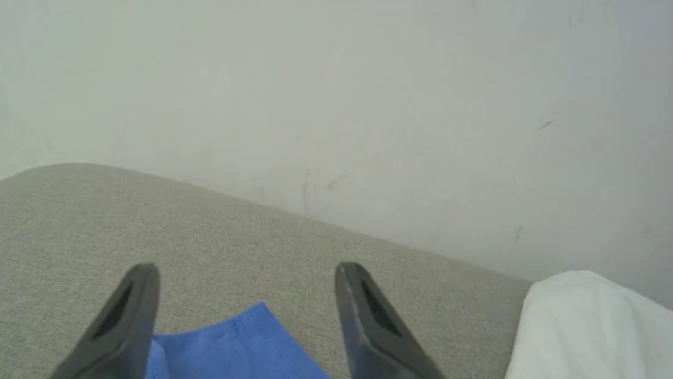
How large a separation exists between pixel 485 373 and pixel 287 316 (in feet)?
0.422

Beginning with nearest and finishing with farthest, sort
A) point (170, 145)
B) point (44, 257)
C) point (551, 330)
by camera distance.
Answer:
point (44, 257) → point (551, 330) → point (170, 145)

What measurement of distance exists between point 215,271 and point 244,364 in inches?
3.79

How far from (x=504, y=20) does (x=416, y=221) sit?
24.6 centimetres

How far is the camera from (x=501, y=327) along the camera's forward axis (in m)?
0.354

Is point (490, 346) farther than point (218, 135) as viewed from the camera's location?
No

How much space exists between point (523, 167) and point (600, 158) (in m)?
0.076

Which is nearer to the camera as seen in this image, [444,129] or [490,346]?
[490,346]

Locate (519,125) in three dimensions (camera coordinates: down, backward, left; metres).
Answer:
(-0.069, -0.539, -0.196)

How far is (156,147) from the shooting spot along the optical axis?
61.6 cm

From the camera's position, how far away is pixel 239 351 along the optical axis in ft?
0.830

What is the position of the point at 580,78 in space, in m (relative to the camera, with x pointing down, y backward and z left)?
(-0.113, -0.512, -0.247)

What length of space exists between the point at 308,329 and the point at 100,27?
1.630 ft

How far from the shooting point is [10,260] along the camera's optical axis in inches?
11.36

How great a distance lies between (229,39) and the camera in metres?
0.545

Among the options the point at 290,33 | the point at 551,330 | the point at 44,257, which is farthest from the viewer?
the point at 290,33

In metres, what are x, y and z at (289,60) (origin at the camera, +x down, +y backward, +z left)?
(-0.152, -0.545, 0.058)

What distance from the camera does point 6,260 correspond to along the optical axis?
0.288 meters

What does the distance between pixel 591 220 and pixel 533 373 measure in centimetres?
32.5

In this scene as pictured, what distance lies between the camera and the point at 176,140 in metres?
0.607

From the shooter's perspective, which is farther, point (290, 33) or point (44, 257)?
point (290, 33)

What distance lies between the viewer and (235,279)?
1.058 feet

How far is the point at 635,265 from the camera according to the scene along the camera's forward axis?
22.89 inches
